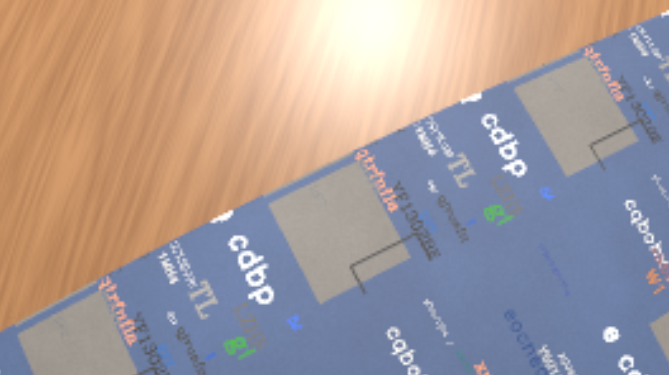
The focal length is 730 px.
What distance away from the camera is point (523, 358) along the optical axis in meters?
0.15

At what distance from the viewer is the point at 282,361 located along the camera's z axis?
0.15 meters

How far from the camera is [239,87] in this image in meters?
0.20

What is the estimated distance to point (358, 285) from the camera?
6.16 inches

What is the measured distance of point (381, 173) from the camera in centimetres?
16.4

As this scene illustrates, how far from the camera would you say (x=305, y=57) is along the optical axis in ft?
0.66
